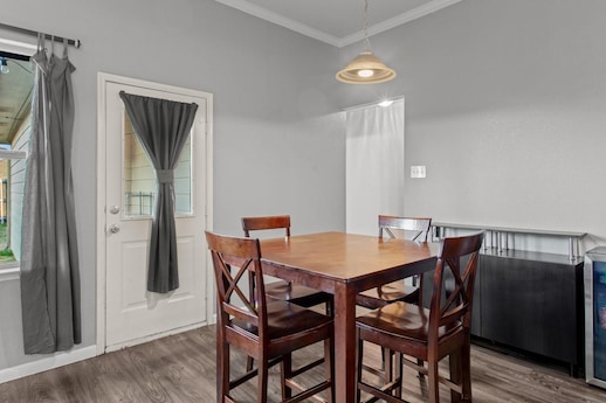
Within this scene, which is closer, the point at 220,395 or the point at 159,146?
the point at 220,395

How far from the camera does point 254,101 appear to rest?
3.89 m

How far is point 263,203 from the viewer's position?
13.2 ft

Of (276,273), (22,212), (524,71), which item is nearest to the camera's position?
(276,273)

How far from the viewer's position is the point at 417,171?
12.7 feet

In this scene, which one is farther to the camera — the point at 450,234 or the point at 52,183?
the point at 450,234

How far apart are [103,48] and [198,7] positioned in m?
0.96

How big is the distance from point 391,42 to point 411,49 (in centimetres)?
28

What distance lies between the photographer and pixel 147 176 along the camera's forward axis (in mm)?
3164

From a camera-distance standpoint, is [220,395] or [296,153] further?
[296,153]

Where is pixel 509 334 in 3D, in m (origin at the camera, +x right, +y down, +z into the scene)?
(1.49, 0.96, 2.81)

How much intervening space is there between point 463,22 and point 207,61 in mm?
2379

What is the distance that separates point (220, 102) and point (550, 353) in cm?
328

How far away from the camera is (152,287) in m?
3.19

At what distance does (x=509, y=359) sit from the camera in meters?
2.81

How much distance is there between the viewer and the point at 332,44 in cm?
458

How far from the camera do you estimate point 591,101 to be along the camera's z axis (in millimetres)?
2748

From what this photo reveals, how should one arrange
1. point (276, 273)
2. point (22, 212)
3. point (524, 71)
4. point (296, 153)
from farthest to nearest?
point (296, 153)
point (524, 71)
point (22, 212)
point (276, 273)

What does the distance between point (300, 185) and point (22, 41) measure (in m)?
2.71

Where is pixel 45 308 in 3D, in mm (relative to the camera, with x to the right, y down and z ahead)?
(-1702, 706, 2624)

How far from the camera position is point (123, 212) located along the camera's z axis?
3.09 meters

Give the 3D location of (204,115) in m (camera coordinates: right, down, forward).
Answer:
(-0.90, -0.79, 3.50)

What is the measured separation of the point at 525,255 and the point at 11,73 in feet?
12.8
